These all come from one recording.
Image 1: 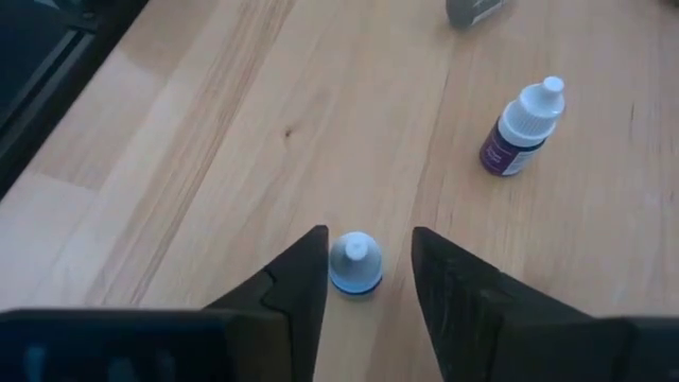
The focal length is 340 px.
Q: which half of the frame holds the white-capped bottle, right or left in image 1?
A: right
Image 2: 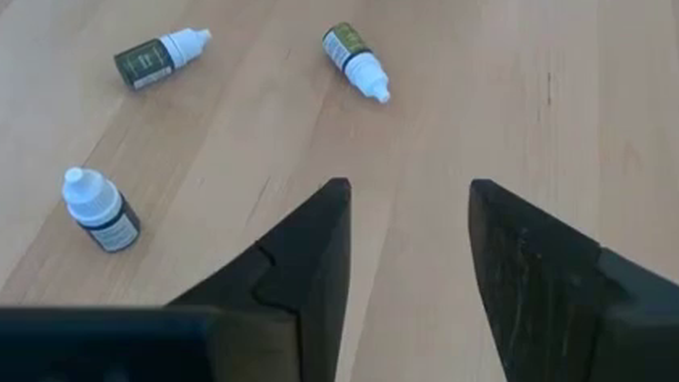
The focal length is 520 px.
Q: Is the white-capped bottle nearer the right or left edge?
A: left
